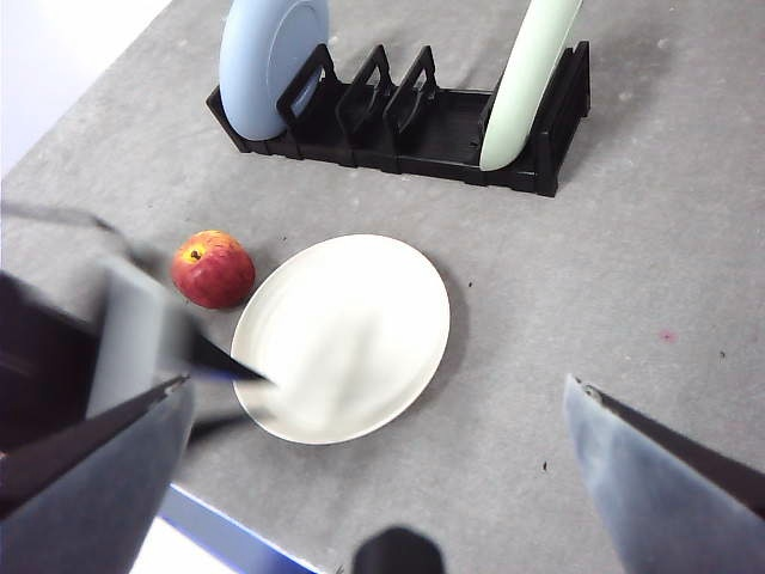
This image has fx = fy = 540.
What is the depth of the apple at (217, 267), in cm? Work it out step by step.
Actual size ≈ 7.2 cm
Edges: (187, 298), (241, 244)
Apparent size = √((241 - 187)² + (298 - 244)²) = 76 px
Depth = focal length × actual size / apparent size = 540 × 7.2 / 76 = 51.2 cm
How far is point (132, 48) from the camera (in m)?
0.93
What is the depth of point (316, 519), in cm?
40.6
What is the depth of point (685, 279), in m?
0.42
